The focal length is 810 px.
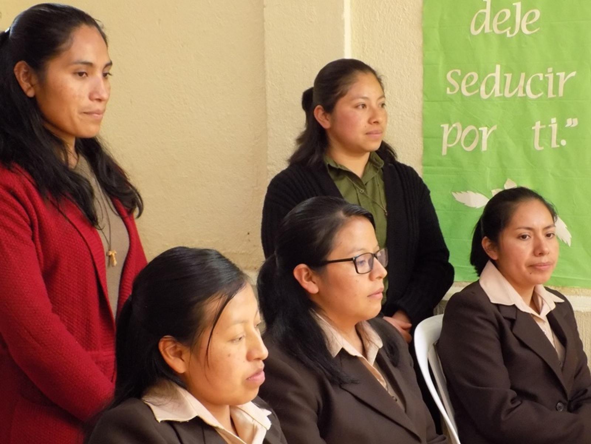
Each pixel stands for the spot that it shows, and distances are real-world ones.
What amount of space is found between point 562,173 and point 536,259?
23.8 inches

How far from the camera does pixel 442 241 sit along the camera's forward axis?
3.02 m

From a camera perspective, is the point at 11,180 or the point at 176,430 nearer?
the point at 176,430

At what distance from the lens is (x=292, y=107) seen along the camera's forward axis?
3.39 metres

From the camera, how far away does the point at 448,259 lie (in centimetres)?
320

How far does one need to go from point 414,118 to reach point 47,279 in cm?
187

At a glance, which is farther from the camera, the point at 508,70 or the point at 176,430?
the point at 508,70

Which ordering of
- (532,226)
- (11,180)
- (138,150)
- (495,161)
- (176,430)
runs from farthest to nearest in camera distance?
(138,150)
(495,161)
(532,226)
(11,180)
(176,430)

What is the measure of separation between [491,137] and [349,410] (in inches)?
60.1

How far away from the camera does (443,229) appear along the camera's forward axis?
11.0 ft

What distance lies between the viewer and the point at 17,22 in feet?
6.36

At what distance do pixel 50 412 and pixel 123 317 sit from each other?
0.38 m

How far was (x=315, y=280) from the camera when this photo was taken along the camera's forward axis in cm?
221

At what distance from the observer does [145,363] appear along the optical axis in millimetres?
1583

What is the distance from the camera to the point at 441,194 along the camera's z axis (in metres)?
3.31

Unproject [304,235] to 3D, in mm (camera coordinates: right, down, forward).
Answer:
(26, 38, 2221)

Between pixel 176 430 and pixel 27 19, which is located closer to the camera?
pixel 176 430

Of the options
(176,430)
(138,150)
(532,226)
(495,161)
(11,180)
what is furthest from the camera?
(138,150)

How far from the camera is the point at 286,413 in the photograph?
6.57 ft

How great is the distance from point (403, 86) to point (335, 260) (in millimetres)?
1327

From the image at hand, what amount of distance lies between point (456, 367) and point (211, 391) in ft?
3.99

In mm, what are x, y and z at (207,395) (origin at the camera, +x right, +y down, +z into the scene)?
(-174, 343, 1601)

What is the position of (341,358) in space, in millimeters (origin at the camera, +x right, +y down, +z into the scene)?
(124, 369, 2186)
